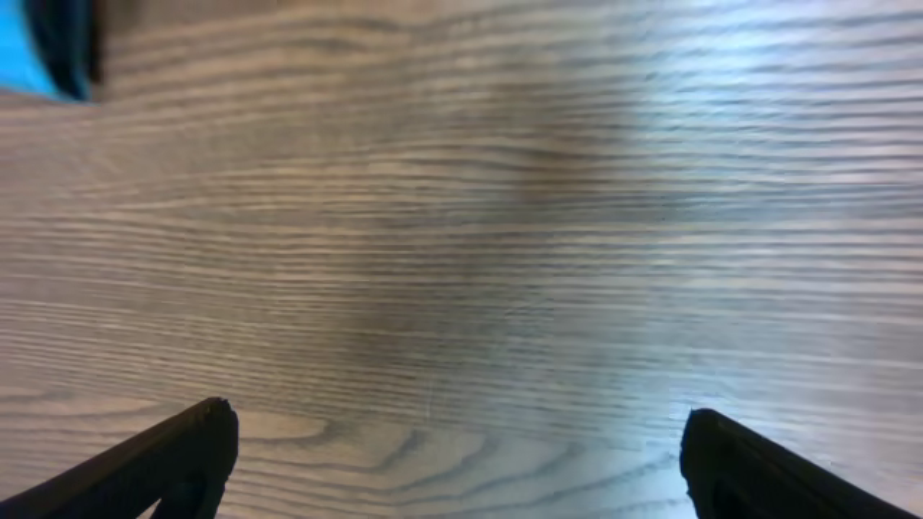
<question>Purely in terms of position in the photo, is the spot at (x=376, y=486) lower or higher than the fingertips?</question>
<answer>Lower</answer>
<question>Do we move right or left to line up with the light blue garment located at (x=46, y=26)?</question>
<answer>Left</answer>
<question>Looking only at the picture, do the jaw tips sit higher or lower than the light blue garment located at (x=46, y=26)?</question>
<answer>Lower</answer>
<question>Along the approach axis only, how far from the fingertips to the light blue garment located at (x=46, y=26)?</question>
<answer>10.9 cm</answer>
